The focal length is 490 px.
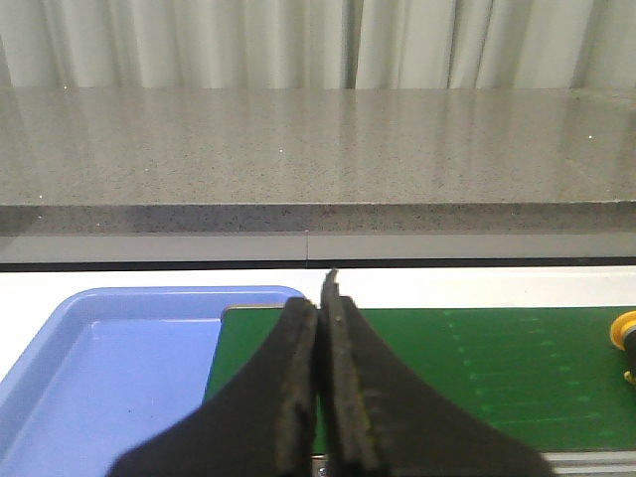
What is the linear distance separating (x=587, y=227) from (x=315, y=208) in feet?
1.099

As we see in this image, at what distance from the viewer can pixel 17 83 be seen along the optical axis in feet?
3.711

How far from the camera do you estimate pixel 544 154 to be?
73.8cm

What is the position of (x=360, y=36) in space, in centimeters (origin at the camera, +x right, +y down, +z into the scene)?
(9.3, -40.5, 110.0)

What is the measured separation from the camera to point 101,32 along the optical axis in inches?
42.71

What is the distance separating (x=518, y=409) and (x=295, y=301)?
30.1 cm

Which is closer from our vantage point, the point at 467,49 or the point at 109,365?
the point at 109,365

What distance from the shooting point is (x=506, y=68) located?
1.142m

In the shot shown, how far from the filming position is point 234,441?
0.061 meters

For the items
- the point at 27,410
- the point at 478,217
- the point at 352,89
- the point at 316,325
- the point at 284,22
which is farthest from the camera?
the point at 352,89

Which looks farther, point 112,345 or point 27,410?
point 112,345

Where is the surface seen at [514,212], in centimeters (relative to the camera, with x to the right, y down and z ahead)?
(23.7, -0.5, 59.4)

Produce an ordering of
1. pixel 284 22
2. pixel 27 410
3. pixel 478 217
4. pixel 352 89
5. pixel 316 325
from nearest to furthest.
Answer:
pixel 316 325
pixel 27 410
pixel 478 217
pixel 284 22
pixel 352 89

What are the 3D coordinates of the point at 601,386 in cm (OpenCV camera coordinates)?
(21.0, 12.6, 36.4)

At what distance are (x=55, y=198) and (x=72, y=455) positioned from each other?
0.326m

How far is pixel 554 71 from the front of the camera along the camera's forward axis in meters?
1.149

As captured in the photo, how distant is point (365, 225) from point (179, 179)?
0.846 ft

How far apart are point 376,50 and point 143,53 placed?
52.7cm

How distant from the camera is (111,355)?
49.0 centimetres

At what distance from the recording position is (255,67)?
3.720 feet

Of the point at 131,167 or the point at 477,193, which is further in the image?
the point at 131,167

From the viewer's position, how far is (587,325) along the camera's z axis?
0.425 metres
